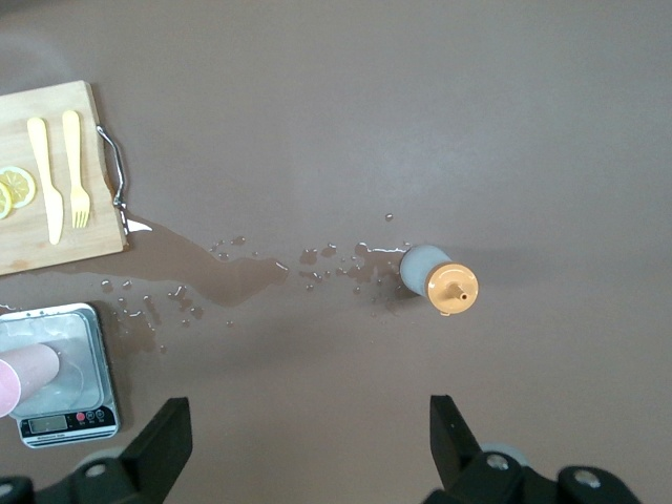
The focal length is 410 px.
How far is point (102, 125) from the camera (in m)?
0.567
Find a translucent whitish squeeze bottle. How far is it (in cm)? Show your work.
Position in the image: (442, 280)
Edge pixels: (424, 297), (452, 261)
Span in pixels = √((452 − 424)² + (297 − 261)²) = 46 px
Real span ≈ 4.8 cm
Distance = focal length × real span ÷ span in pixels = 410 × 4.8 ÷ 46 = 42.8 cm
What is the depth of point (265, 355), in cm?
59.9
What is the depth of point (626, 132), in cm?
55.9
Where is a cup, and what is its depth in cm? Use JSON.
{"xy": [28, 368], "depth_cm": 50.0}
